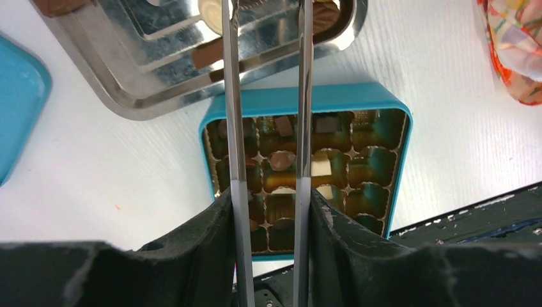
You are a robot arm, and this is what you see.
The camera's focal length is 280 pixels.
### Would the chocolate at (283, 125) remain out of reach after the fingertips travel 27 centimetres straight toward it?
no

### Quick check: is the teal square compartmented box at (362, 118) more than 20 centimetres away from the fingertips on the gripper, as the crow flies?
no

